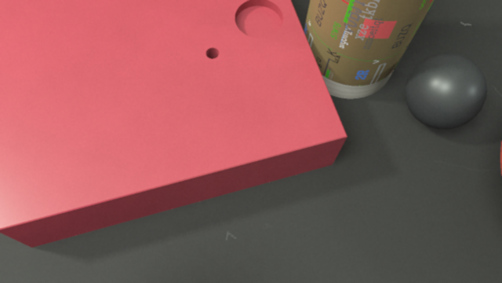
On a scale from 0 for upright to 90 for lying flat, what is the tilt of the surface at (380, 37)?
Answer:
About 0 deg
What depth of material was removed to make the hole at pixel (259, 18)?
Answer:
About 6 mm
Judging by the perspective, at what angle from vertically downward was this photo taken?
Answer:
About 24 deg
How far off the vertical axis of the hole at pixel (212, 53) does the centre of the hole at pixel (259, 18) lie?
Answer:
About 34 mm
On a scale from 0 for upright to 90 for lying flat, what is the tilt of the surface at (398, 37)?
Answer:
About 0 deg
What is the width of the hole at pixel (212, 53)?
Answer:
About 7 mm
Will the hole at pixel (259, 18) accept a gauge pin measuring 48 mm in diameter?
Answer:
No
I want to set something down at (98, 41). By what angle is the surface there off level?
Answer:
About 0 deg
